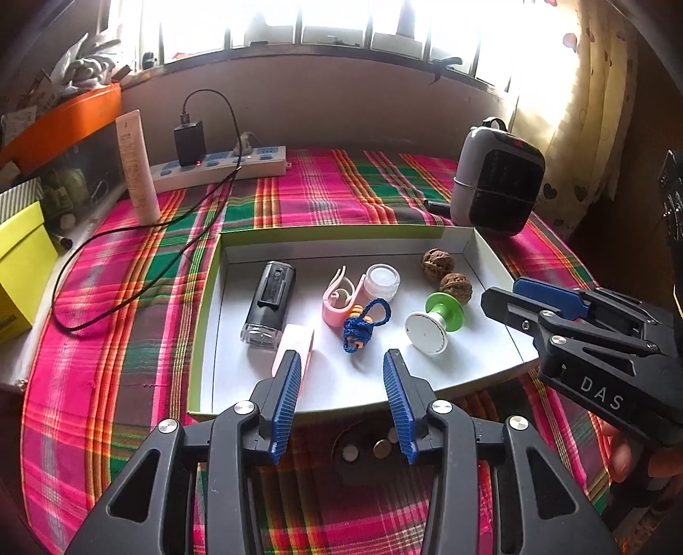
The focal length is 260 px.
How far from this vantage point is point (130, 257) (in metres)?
0.218

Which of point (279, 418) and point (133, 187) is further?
point (133, 187)

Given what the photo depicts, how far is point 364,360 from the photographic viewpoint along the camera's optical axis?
0.567 feet

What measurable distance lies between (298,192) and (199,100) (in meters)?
0.321

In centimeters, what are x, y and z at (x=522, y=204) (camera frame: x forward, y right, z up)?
(25.4, 22.2, 10.5)

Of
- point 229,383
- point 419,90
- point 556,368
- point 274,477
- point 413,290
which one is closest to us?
point 556,368

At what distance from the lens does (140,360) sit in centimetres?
14.9

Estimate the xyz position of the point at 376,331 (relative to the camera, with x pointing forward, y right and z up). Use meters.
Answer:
(0.189, 0.025, -0.031)

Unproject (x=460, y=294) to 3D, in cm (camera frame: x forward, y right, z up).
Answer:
(19.8, 9.7, -0.4)

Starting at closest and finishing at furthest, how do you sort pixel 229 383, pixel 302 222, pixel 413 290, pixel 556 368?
pixel 556 368, pixel 229 383, pixel 413 290, pixel 302 222

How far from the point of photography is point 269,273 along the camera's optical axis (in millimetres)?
189

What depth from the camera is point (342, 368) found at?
0.549 feet

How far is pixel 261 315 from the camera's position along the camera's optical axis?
0.535 ft

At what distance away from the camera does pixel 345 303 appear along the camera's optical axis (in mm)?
187

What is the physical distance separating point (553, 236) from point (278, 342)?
47.0cm

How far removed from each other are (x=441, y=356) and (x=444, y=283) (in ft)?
0.200

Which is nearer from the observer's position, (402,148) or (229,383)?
(229,383)

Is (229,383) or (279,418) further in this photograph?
(229,383)

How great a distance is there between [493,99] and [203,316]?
2.490ft

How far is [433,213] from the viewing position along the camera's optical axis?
0.319m

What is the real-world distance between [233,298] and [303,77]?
45.1cm

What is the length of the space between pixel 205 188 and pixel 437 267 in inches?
12.88

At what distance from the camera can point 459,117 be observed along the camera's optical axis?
481mm
